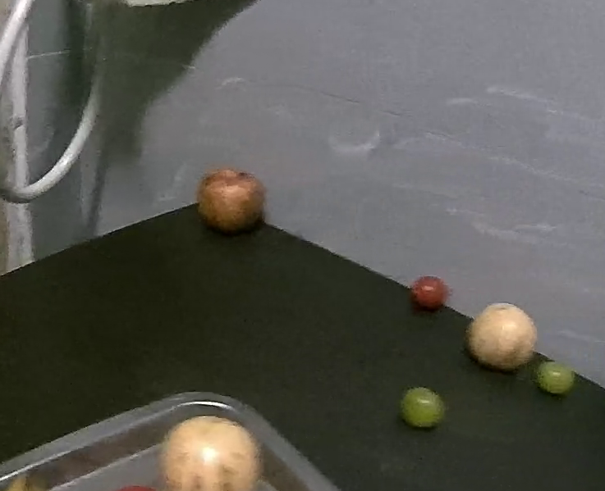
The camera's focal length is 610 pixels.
1. Figure out the depth difference between the spot at 144,113 and the closer spot at 584,45
[cm] Reply in plain English.
Close to 30.0 centimetres.
2. Which is at less depth: the spot at 355,218 or the spot at 5,105? Reply in plain English.
The spot at 355,218 is nearer.
3. What's the depth to the spot at 284,154? [cm] Reply in plain English.
Roughly 59.5 centimetres.
4. Depth reading at the spot at 227,269? [cm] Reply in plain English.
Its depth is about 53.0 centimetres.
5. how far is it the spot at 584,45 to the spot at 5,105
[cm] Reply in plain English.
Close to 63.0 centimetres.
6. From the viewpoint of this shot, is the spot at 309,131 under 100 centimetres away?
Yep.
7. Any idea how far the spot at 284,154 is from the spot at 309,131? [cm] Reply in plain English.
Around 4.0 centimetres, point to point.
